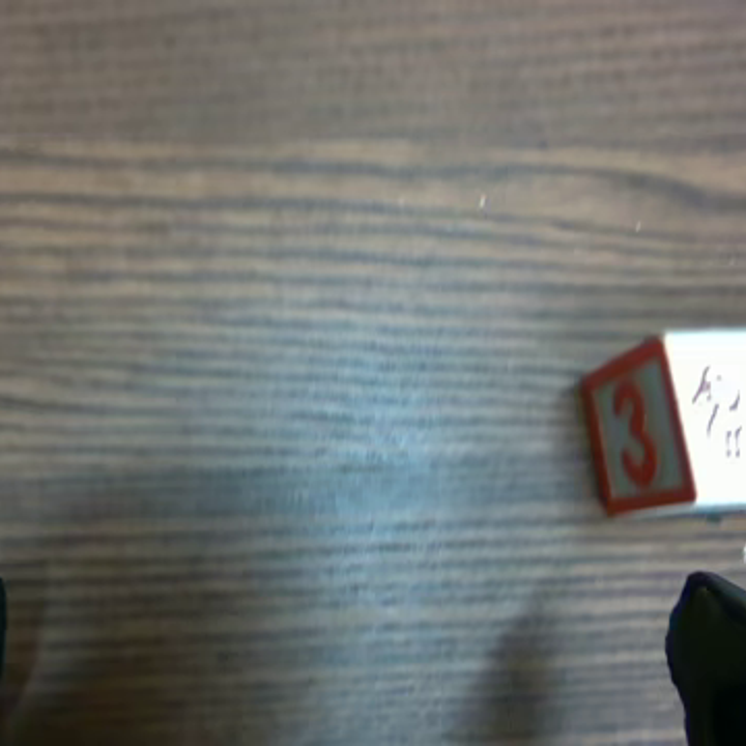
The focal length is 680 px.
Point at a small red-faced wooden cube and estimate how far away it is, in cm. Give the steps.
Location: (715, 421)
Opposite edges: (716, 330), (725, 506)
Size in pixels = √((725 − 716)² + (506 − 330)²) = 176 px
Real size ≈ 3.0 cm
Depth = focal length × real size ÷ size in pixels = 680 × 3.0 ÷ 176 = 11.6 cm
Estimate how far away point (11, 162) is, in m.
0.143
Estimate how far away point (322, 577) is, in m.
0.127
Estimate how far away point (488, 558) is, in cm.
13.1
